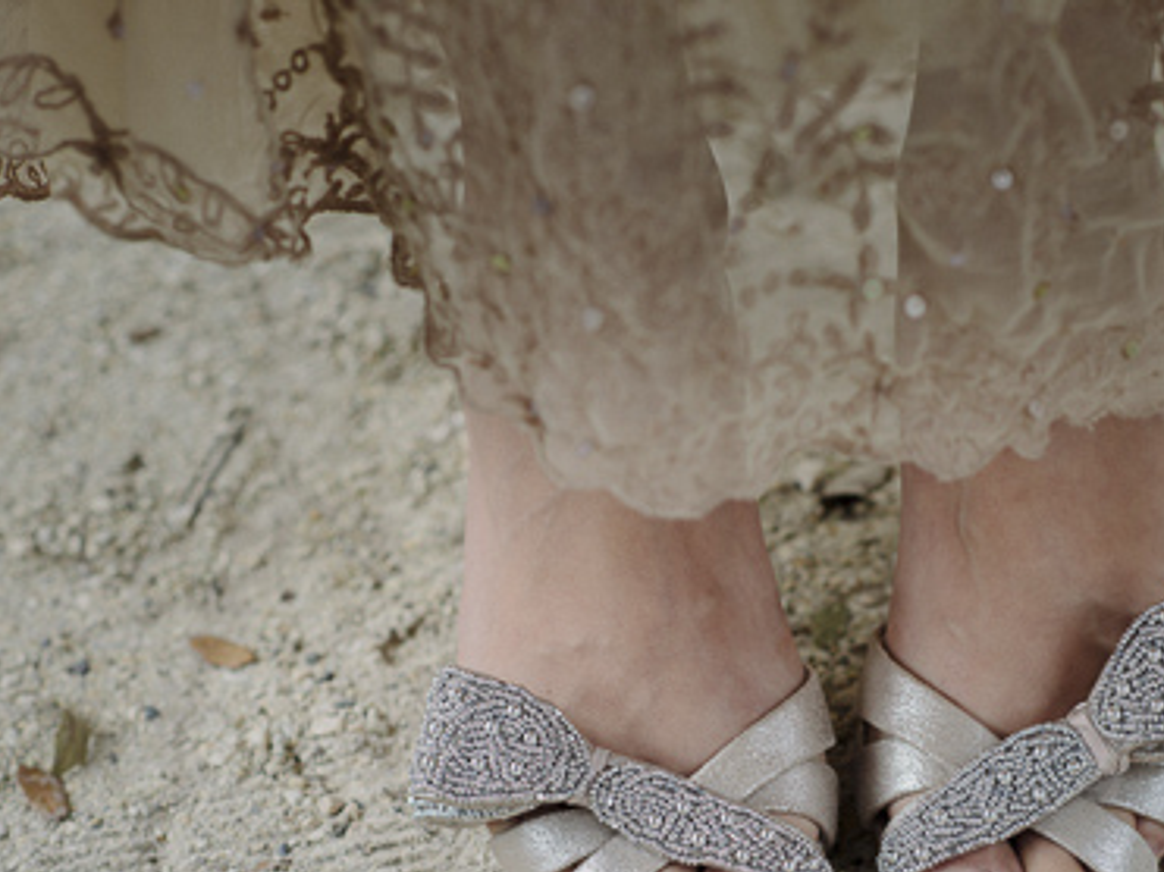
measured depth of the beaded bow embellishment @ (566, 770):
21 in
